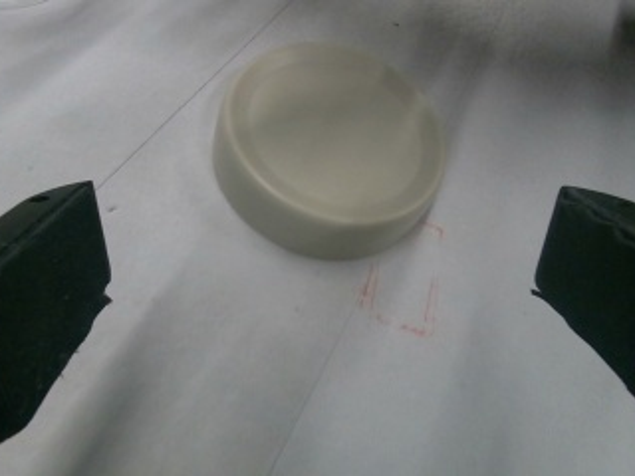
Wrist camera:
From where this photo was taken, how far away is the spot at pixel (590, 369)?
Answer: 15.7 cm
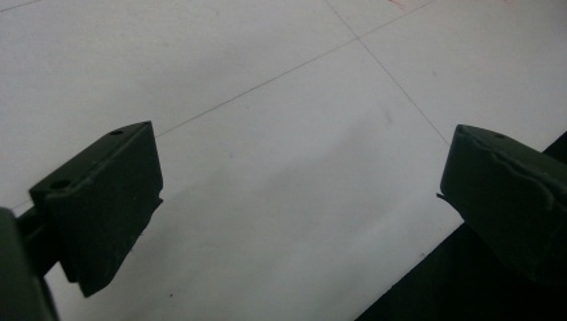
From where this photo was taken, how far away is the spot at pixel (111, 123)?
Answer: 12.5 cm
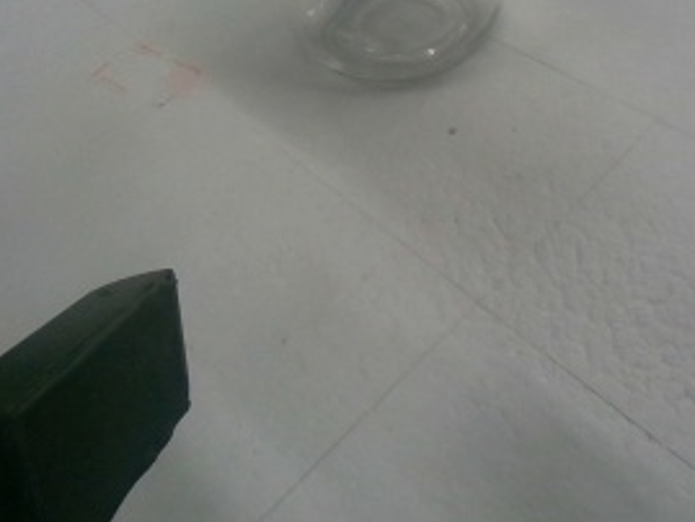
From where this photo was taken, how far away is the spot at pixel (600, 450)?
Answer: 13.0 cm
